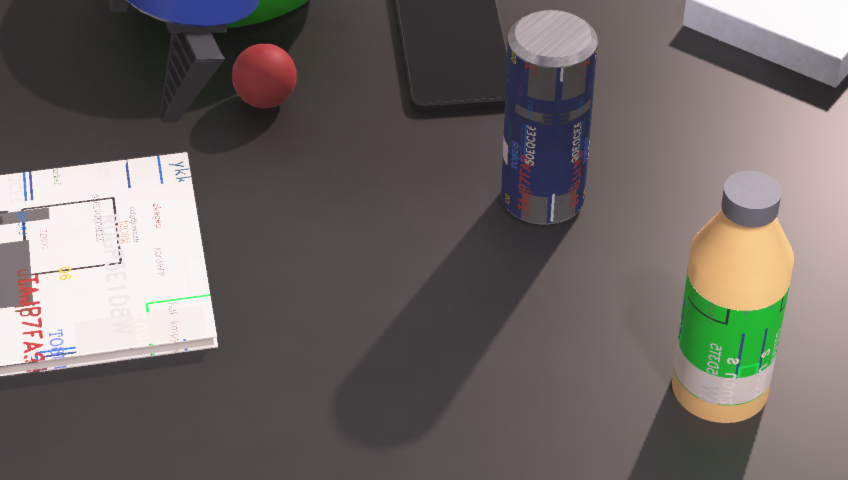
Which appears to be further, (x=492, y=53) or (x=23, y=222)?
(x=492, y=53)

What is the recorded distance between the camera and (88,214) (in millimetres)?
1205

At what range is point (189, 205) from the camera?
1212 millimetres

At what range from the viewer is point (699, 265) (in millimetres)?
1033

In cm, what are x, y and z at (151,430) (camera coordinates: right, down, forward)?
(-15.4, 10.8, 109.1)

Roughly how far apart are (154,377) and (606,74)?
0.396 m

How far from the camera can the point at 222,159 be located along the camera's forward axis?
1.257 metres

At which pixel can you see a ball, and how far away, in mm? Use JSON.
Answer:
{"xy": [264, 75], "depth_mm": 1264}

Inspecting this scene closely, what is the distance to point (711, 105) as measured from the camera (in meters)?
1.299

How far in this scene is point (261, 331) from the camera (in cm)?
114.7

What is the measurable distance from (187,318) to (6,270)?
0.120 metres

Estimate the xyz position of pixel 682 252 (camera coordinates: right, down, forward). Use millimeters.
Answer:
(160, 8, 1197)

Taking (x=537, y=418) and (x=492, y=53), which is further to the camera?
(x=492, y=53)

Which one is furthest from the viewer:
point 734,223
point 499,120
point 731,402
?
point 499,120

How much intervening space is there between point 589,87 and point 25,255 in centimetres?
35.7

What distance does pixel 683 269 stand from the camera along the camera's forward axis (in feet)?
3.891

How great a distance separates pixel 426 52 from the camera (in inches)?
52.18

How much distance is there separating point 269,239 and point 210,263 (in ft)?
0.135
